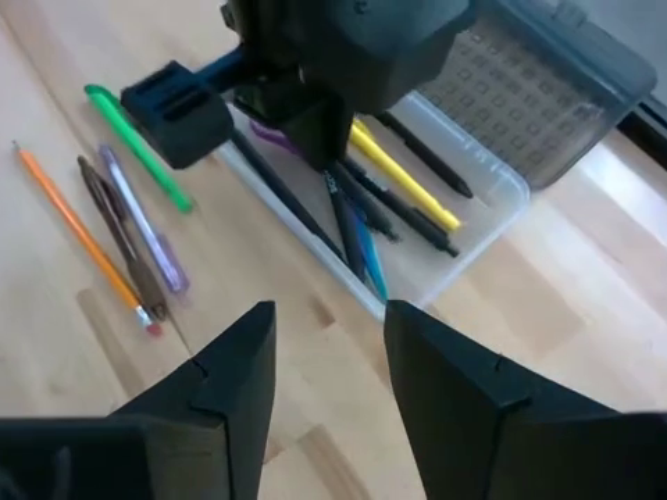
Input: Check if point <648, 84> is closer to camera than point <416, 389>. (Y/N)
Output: N
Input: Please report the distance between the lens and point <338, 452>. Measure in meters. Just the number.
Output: 0.262
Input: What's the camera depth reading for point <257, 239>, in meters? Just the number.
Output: 0.304
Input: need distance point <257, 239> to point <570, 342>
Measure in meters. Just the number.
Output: 0.213
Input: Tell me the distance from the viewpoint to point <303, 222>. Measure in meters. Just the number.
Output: 0.308
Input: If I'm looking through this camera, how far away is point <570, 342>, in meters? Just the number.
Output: 0.299
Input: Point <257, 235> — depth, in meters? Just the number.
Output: 0.306
